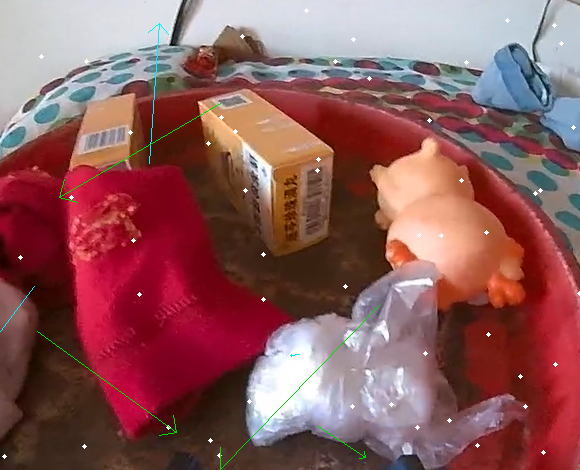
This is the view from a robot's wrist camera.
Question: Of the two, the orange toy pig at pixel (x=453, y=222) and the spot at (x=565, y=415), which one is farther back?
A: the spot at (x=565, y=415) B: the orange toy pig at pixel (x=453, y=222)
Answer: B

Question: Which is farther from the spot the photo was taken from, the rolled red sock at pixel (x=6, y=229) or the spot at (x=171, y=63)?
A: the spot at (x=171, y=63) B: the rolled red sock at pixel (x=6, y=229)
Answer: A

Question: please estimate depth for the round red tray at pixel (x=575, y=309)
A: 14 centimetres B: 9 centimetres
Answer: A

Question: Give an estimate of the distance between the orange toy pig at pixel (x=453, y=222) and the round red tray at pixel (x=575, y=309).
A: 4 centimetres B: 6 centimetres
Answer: B

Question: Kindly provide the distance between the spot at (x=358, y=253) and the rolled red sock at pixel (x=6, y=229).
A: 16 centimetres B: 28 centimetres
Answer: A

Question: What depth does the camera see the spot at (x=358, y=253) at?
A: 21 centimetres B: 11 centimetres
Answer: A

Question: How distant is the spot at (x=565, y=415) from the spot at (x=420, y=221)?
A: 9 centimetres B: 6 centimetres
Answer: A

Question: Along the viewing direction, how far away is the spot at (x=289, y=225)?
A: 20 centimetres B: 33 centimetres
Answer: A

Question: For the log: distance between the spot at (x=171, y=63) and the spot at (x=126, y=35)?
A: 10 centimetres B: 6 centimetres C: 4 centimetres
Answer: A

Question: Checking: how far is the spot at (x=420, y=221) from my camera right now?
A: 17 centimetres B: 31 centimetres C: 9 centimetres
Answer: A

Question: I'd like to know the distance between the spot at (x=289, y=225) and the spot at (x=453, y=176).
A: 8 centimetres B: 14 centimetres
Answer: A

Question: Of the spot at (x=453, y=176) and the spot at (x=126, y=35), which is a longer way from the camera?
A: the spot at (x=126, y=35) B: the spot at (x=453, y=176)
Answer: A

